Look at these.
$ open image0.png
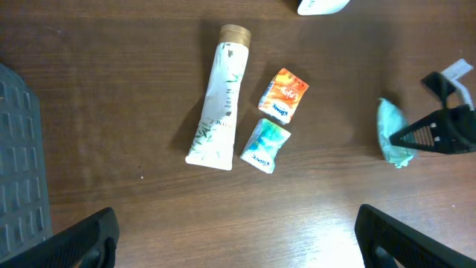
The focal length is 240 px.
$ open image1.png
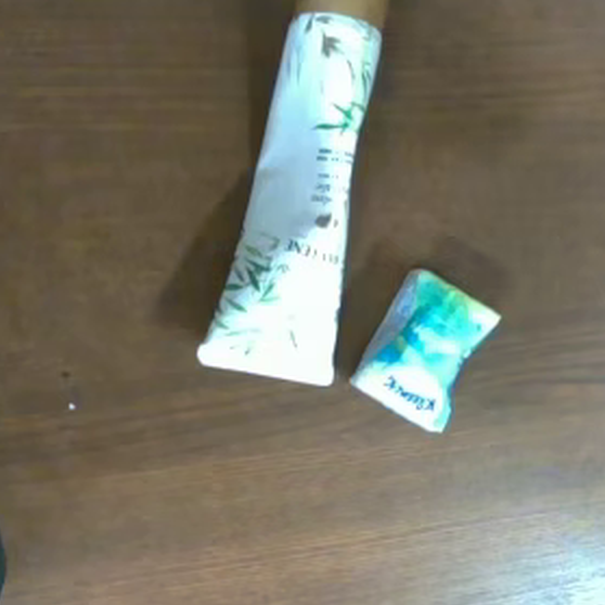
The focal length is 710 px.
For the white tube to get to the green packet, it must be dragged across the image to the right.
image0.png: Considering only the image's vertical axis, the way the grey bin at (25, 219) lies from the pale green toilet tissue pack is down.
